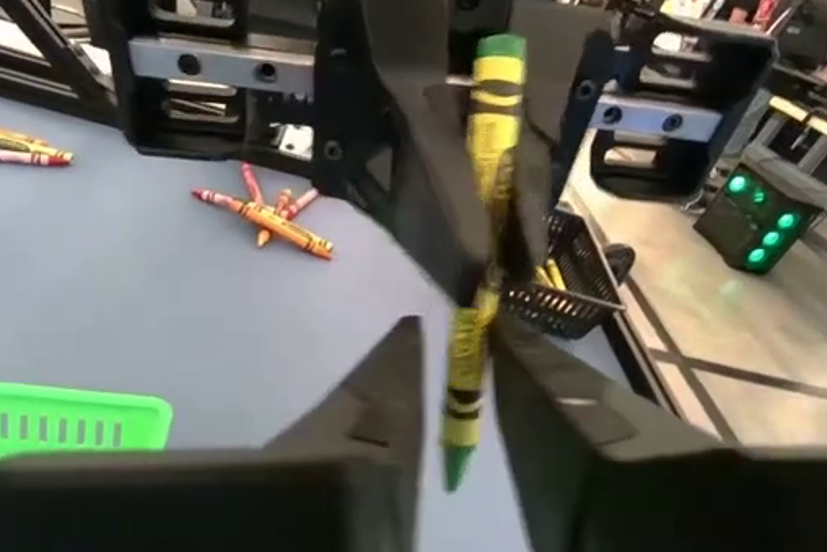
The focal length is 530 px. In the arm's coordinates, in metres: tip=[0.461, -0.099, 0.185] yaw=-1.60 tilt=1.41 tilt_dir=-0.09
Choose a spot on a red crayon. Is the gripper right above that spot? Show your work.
Red crayon: pixel (254, 192)
Going straight down, the gripper lands at: (454, 345)
Error right in the image ≈ -0.097 m
Error up in the image ≈ 0.354 m
Image right, in the arm's axes = (cos(yaw), sin(yaw)) = (cos(-1.60), sin(-1.60)) = (-0.029, -1.000)
Image up, in the arm's axes = (-sin(yaw), cos(yaw)) = (1.000, -0.029)
Move = error right · image right + error up · image up = -0.097 · (-0.029, -1.000) + 0.354 · (1.000, -0.029) = (0.357, 0.087) m
New position = tip + move = (0.461, -0.099) + (0.357, 0.087) = (0.818, -0.012) m
Length of the move = √(0.357² + 0.087²) = 0.367 m
Lined up (within 0.02 m)? 0.367 ≥ 0.02, so no
